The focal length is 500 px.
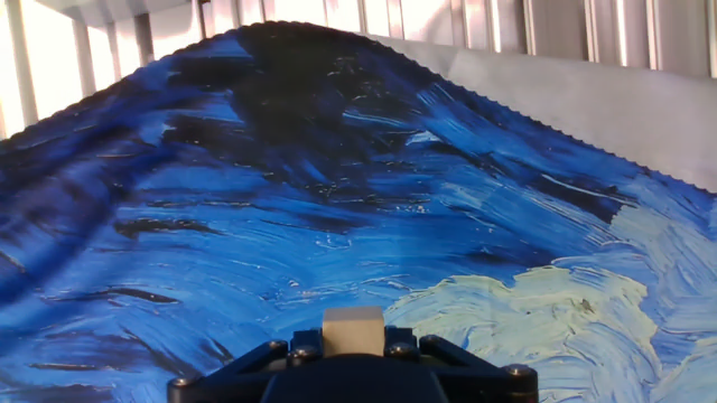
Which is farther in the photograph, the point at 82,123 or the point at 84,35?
the point at 84,35

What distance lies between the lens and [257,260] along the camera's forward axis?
1.087 ft

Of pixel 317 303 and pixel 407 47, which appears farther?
pixel 317 303

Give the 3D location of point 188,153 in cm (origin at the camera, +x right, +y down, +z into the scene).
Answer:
(-11.1, -2.7, 32.5)

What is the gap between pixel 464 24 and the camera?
323 mm

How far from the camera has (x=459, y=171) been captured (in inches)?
12.92

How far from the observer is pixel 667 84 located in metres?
0.32

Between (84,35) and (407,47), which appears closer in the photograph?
(407,47)

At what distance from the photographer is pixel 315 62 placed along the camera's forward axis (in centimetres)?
31.9

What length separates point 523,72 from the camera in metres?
0.30

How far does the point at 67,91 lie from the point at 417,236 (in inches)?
9.58

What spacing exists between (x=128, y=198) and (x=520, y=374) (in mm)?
281

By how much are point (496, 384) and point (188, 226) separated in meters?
0.26

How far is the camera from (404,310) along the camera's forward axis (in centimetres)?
33.5

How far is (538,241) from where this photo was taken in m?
0.33

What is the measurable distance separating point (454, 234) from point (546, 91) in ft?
0.34

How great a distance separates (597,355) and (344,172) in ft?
0.68

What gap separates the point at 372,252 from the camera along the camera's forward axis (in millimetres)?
332

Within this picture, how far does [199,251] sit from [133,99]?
10.3cm

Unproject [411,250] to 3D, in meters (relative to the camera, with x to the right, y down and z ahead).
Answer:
(0.033, 0.035, 0.332)

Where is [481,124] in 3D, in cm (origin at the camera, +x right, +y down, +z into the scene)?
(7.7, -4.6, 32.6)
